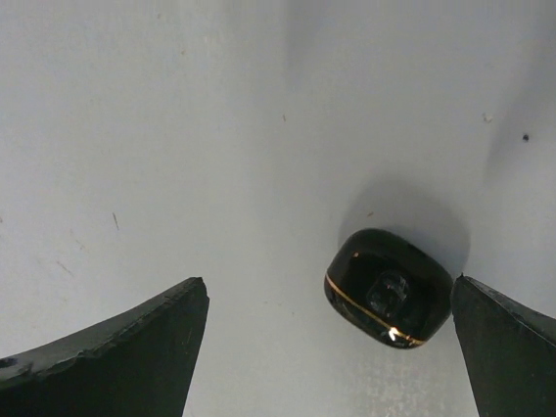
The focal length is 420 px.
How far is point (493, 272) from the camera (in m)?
0.176
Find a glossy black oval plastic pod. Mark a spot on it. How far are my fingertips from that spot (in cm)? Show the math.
Where the fingertips would meet: at (329, 285), depth ≈ 14.9 cm
Glossy black oval plastic pod: at (389, 286), depth ≈ 17.0 cm
Ahead = object depth − fingertip depth = 17.0 − 14.9 = 2.1 cm
Right of the fingertips ≈ 2.4 cm
Down from the fingertips ≈ 0.3 cm
Distance = √(ahead² + right² + down²) = √(2.1² + 2.4² + 0.3²) = 3.2 cm
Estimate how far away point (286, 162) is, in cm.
19.1
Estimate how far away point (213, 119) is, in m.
0.196
